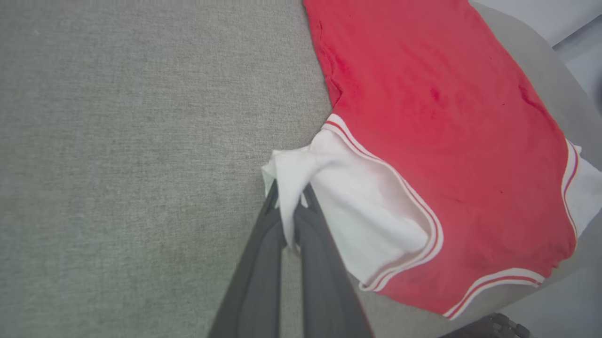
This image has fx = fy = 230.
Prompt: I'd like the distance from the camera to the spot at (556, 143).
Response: 289 millimeters

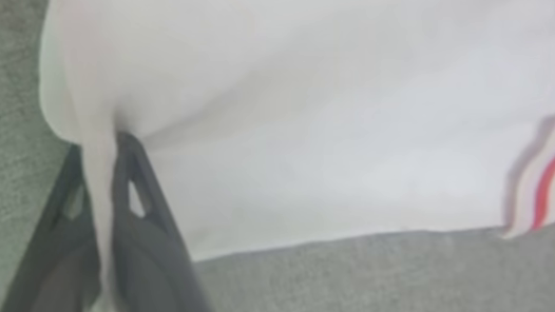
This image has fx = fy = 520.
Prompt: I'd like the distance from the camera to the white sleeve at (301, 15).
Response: 104 millimeters

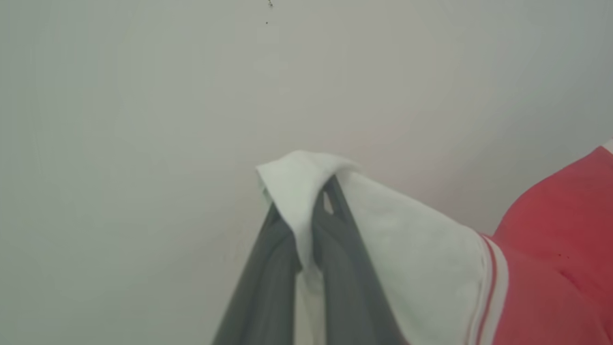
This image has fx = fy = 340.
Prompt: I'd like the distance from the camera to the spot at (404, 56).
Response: 390 millimeters

